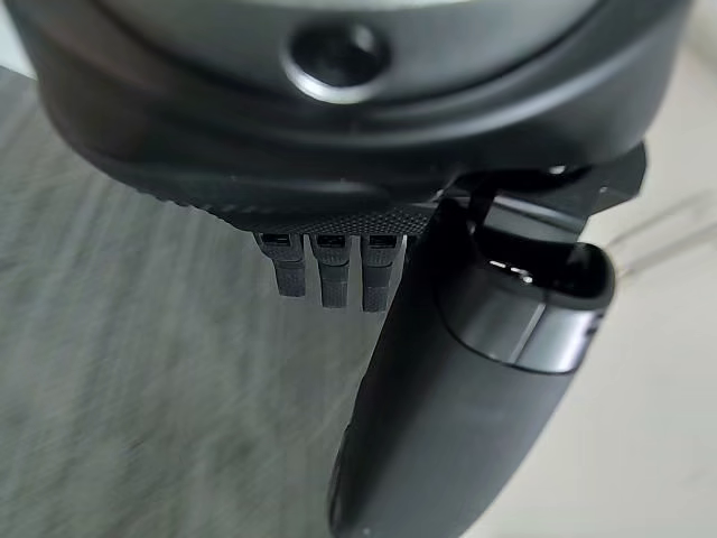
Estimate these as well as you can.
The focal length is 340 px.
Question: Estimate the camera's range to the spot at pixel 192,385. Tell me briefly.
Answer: Looks like 0.489 meters.

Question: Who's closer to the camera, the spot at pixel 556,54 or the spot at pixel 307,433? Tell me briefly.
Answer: Pretty sure it's the spot at pixel 556,54.

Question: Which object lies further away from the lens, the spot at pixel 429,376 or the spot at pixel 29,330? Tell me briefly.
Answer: the spot at pixel 29,330

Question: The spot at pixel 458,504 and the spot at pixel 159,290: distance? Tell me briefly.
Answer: Roughly 0.551 meters in a straight line.

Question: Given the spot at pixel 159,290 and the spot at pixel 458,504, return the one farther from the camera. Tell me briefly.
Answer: It would be the spot at pixel 159,290.

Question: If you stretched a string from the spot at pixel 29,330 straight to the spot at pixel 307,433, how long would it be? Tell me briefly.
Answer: 0.402 meters

